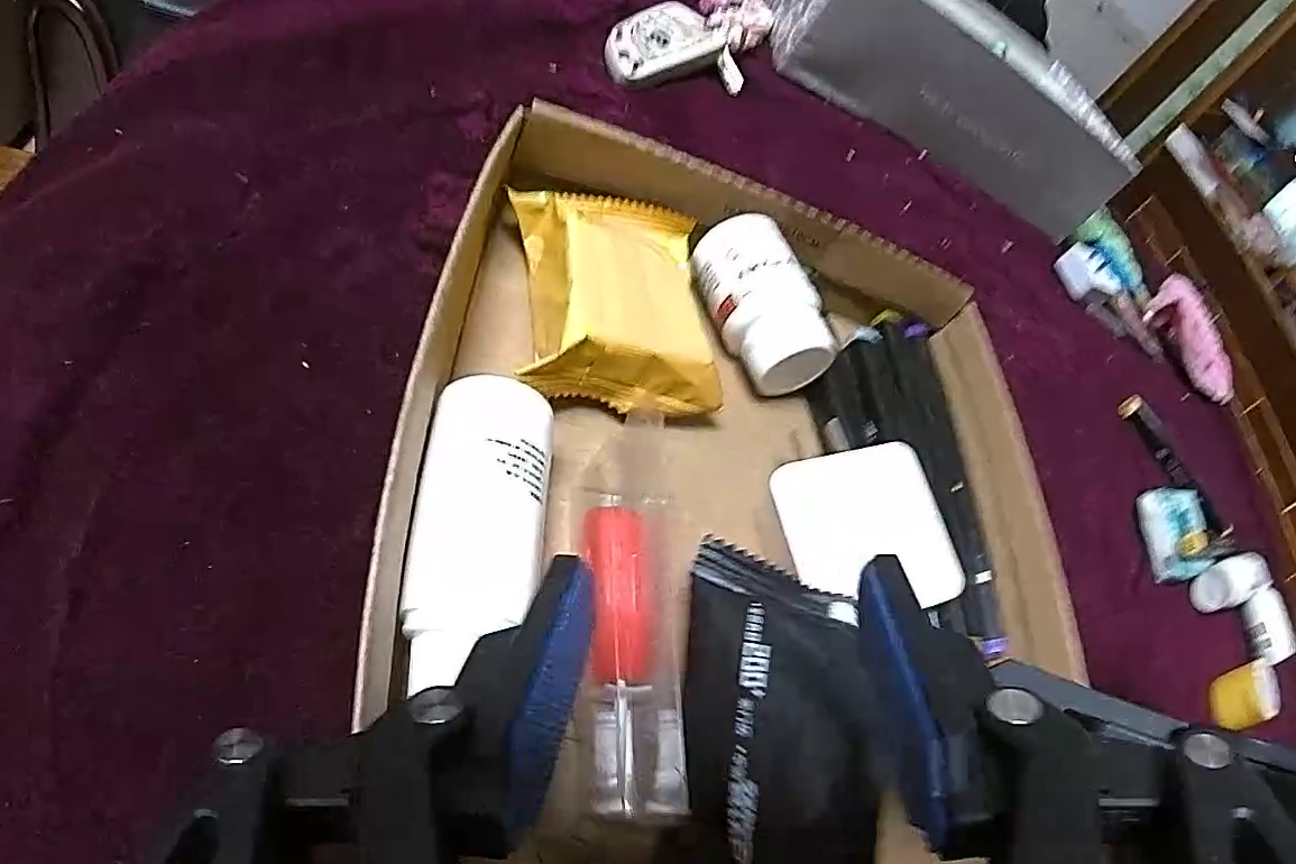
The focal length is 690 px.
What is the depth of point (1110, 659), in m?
0.27
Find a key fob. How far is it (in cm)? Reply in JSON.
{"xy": [660, 42], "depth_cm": 31.0}
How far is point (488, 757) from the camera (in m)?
0.07
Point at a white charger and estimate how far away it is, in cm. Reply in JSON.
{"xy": [867, 530], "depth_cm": 17.7}
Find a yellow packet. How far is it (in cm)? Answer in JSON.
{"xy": [621, 305], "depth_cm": 17.8}
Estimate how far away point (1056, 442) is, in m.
0.34
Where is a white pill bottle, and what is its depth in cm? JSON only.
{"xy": [766, 305], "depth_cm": 21.4}
